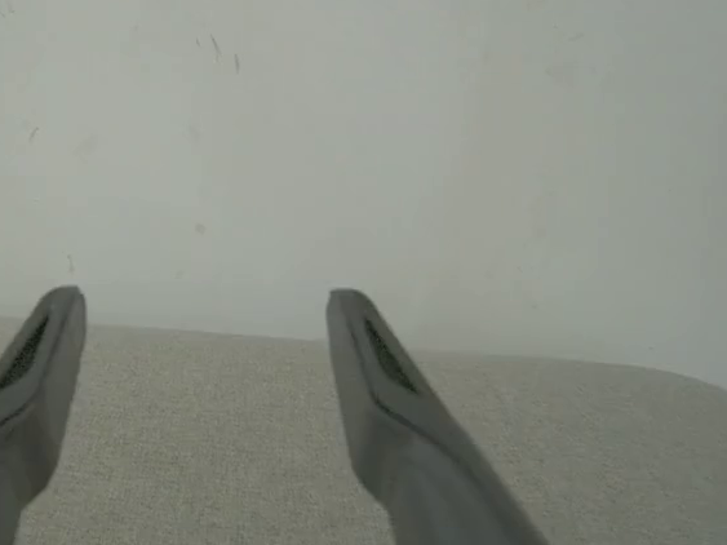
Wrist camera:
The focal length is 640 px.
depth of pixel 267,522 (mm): 301
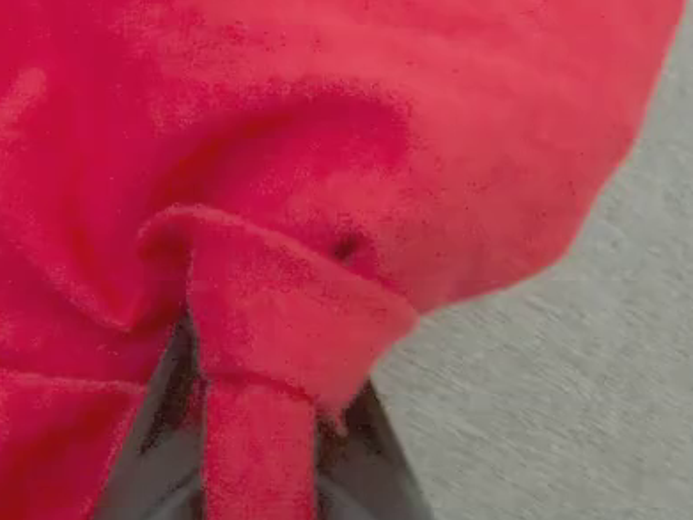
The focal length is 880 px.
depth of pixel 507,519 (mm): 232
